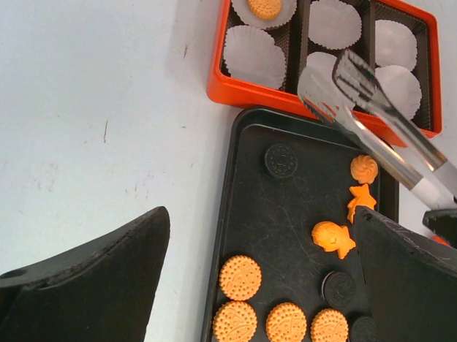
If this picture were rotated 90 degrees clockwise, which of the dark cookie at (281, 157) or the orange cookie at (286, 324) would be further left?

the orange cookie

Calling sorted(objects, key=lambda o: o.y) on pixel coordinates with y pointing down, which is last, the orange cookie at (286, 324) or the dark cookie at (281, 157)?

the orange cookie

